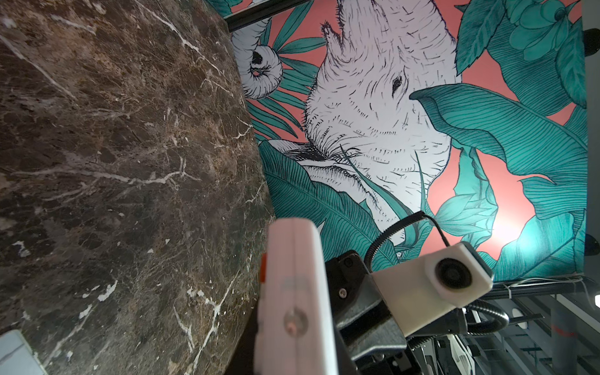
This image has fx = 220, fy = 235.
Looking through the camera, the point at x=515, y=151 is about 69.0 centimetres away.
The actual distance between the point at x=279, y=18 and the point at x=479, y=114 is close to 68.1 centimetres.
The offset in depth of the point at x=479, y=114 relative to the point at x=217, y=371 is 61.9 centimetres.
